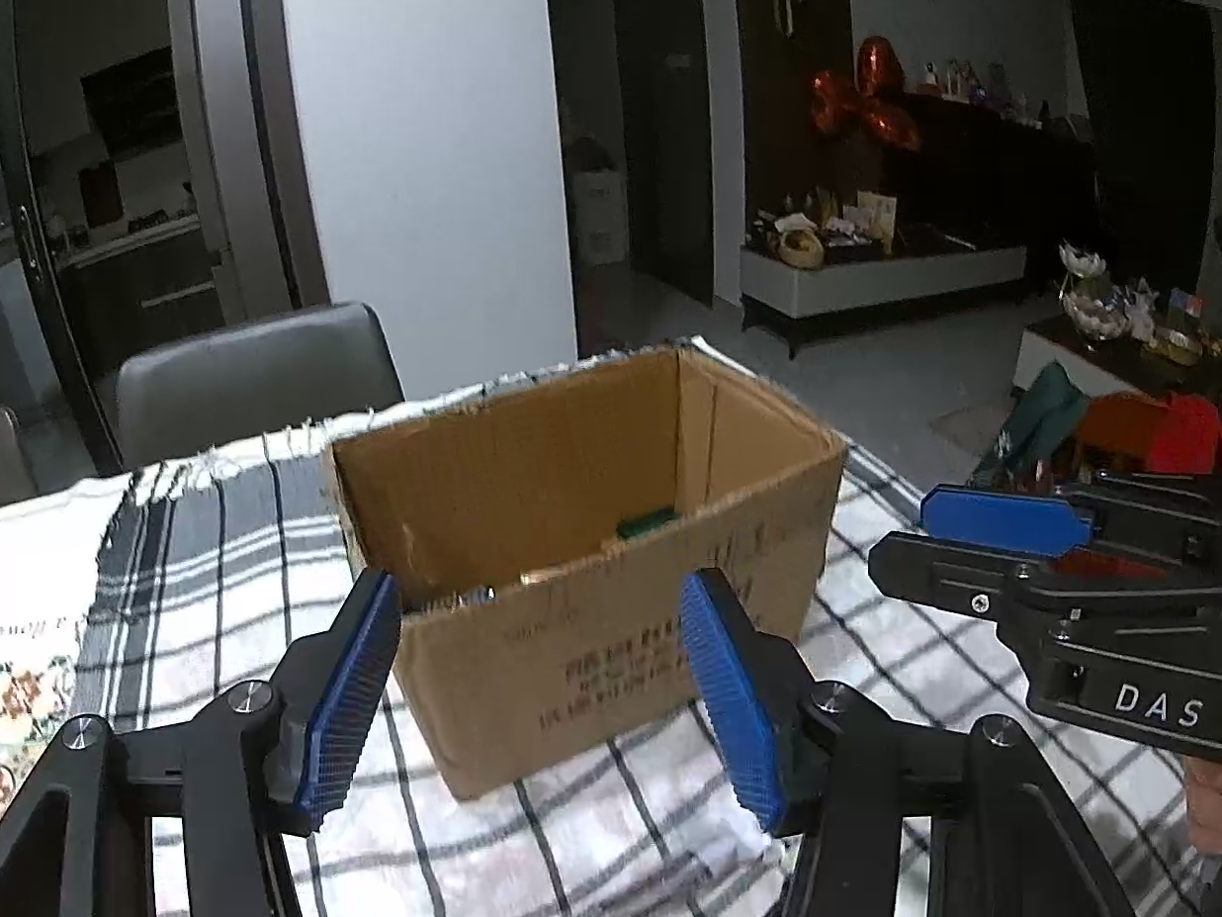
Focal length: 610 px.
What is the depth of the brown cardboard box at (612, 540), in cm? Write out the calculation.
Actual size ≈ 20.1 cm
Edges: (551, 377), (676, 706)
Size in the image = √((676 - 551)² + (706 - 377)²) = 352 px
Depth = focal length · actual size / size in the image = 610 · 20.1 / 352 = 34.8 cm
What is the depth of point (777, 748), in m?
0.068
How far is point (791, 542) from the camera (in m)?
0.279
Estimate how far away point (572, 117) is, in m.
3.336
